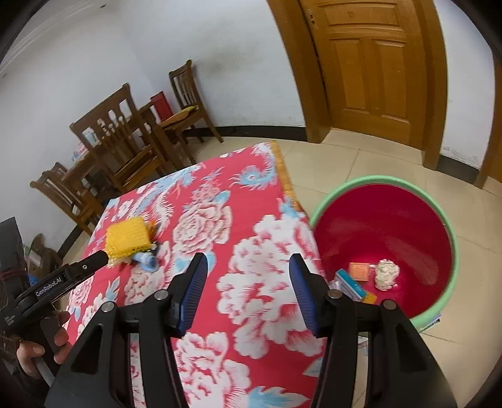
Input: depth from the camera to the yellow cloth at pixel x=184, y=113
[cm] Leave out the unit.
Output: 156.8
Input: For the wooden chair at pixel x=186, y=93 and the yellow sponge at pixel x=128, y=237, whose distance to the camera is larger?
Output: wooden chair
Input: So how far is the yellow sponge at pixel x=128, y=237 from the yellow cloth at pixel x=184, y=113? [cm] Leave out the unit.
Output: 164.3
